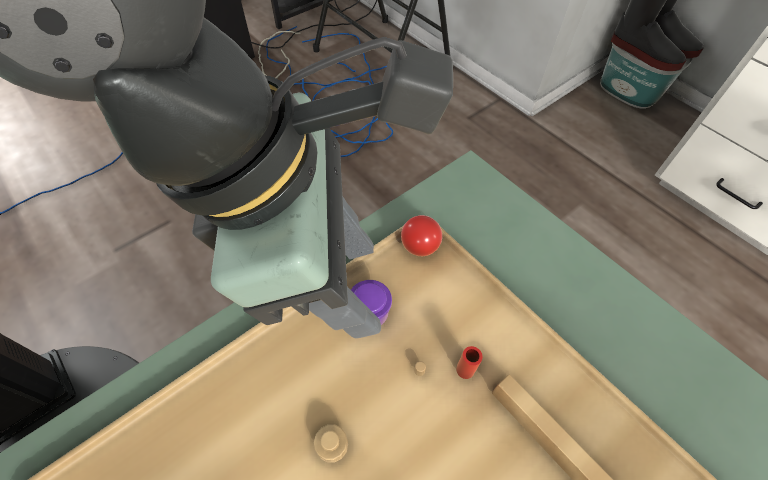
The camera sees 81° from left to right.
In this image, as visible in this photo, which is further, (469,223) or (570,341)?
(469,223)

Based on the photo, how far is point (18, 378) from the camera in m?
0.762

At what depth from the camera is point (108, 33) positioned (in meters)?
0.120

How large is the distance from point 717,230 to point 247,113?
5.444ft

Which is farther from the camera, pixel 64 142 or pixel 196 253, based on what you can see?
pixel 64 142

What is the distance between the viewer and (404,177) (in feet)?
4.961

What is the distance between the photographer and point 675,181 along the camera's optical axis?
138.8cm

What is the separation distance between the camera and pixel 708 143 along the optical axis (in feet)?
4.110

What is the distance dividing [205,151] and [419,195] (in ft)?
0.970

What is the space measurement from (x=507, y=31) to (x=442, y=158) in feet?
1.670

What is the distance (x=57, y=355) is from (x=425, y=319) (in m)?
0.897

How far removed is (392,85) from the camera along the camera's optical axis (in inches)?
6.31

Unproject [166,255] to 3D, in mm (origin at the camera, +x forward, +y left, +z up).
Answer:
(1327, 644, -46)

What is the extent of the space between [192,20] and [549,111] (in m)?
1.767

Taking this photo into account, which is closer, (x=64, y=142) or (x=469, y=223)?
(x=469, y=223)

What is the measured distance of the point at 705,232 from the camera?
1402mm

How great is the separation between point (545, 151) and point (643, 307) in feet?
4.345

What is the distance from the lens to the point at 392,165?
60.71 inches

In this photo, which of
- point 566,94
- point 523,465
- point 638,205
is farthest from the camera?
point 566,94

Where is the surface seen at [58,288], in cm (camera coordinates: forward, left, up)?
(126.1, 91.6, -13.6)

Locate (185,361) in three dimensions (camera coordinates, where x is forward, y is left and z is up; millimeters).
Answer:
(339, 150, -92)

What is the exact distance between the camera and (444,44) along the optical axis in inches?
69.09

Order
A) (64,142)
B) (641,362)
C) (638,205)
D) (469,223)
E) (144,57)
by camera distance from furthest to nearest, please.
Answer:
(64,142), (638,205), (469,223), (641,362), (144,57)
